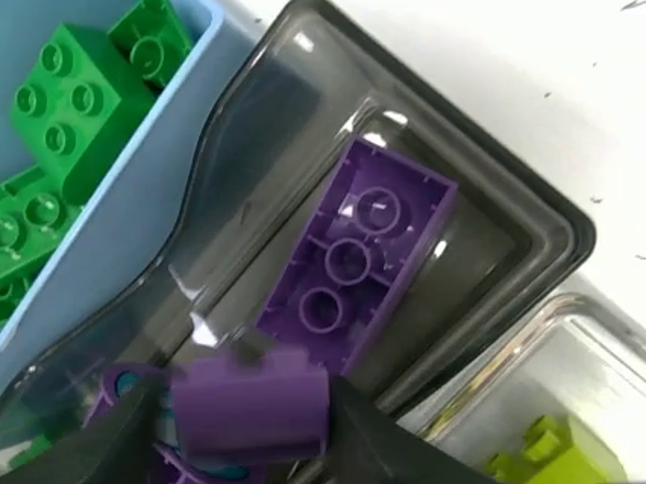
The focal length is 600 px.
If the robot picked up the green lego @ 152,37, it would carry it to the purple lego @ 367,240 by moving it to the right in the frame.
The way the purple lego @ 367,240 must go, vertically in the frame, to land at the green lego @ 152,37 is up.
